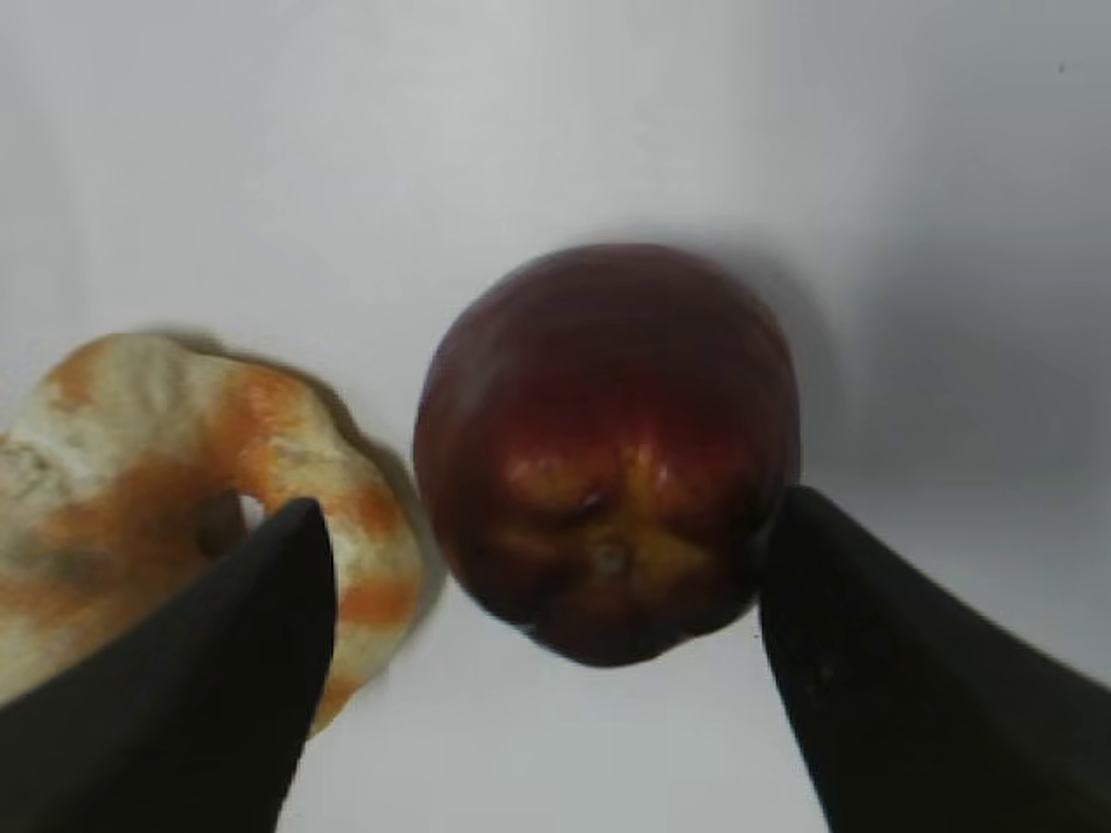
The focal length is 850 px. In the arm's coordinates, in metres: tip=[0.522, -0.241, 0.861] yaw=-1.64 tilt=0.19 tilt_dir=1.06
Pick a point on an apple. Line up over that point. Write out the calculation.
Apple: at (608, 450)
Going straight down, the gripper lands at: (554, 553)
Offset right in the image ≈ 0.007 m
Offset up in the image ≈ 0.016 m
Image right, in the arm's axes = (cos(yaw), sin(yaw)) = (cos(-1.64), sin(-1.64)) = (-0.069, -0.998)
Image up, in the arm's axes = (-sin(yaw), cos(yaw)) = (0.998, -0.069)
Move = offset right · image right + offset up · image up = 0.007 · (-0.069, -0.998) + 0.016 · (0.998, -0.069) = (0.015, -0.008) m
Target = tip + move = (0.522, -0.241) + (0.015, -0.008) = (0.537, -0.249) m
Distance to move = √(0.015² + (-0.008)²) = 0.017 m
Lined up before the move (within 0.02 m)? 0.017 < 0.02, so yes
